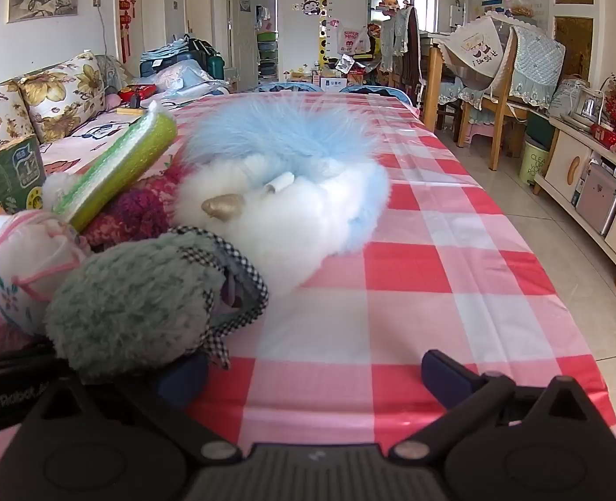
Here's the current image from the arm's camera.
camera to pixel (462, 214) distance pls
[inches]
10 in.

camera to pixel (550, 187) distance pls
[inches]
45 in.

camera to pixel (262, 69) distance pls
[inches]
167 in.

